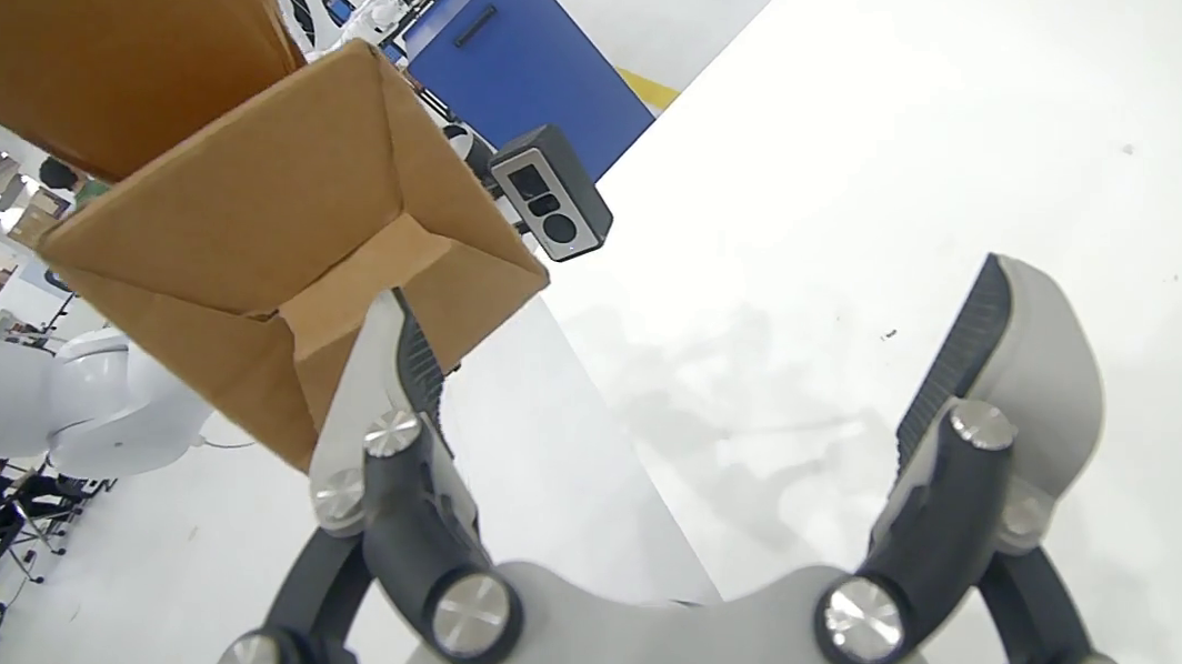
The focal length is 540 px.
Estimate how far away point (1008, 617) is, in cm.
7.3
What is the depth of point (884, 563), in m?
0.06
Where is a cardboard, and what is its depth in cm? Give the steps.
Location: (248, 251)
Edges: (163, 363), (453, 152)
Size in the image = √((453 − 163)² + (363 − 152)²) = 359 px
Physical size ≈ 8.4 cm
Distance = focal length × physical size ÷ size in the image = 540 × 8.4 ÷ 359 = 12.6 cm
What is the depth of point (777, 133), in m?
0.58
